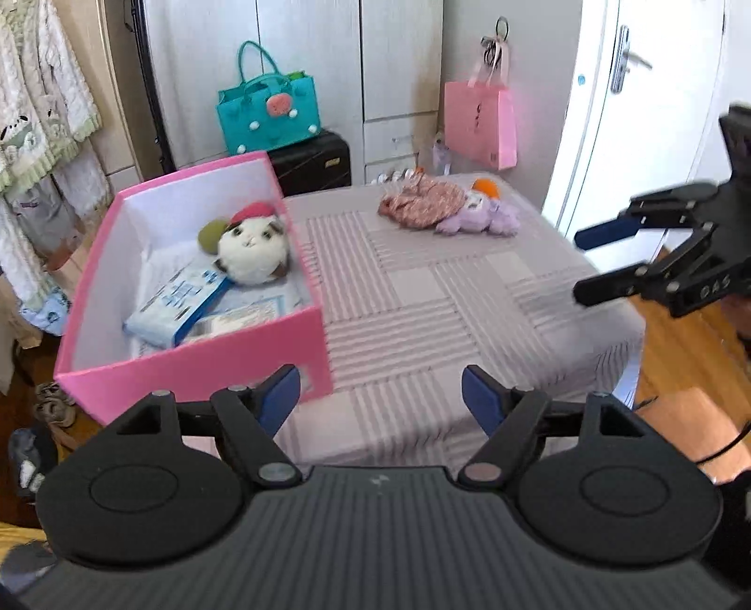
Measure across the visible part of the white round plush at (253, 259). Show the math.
Real size ~ 6.8 cm
Endpoints: (247, 218), (257, 284)
Apparent size = sqrt((257 - 247)**2 + (284 - 218)**2) = 67 px
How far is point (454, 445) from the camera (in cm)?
27.5
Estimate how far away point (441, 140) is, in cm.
130.3
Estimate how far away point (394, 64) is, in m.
1.096
